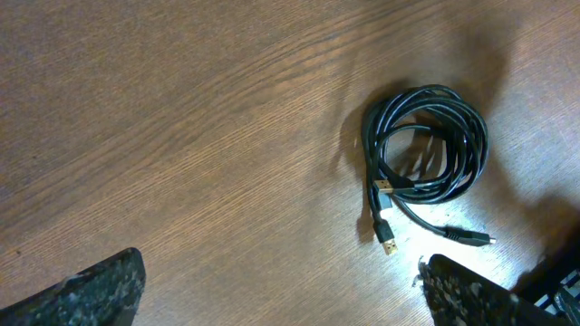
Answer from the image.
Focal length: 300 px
**If objects in the photo were listed from top to bottom, which of the coil at pixel (426,146) or the gold USB plug at pixel (389,244) would come earlier?
a) the gold USB plug b) the coil**
b

**Which direction, left or right, would the gold USB plug at pixel (389,244) travel in this view if relocated farther from the gripper on the same side?
a) right b) left**
a

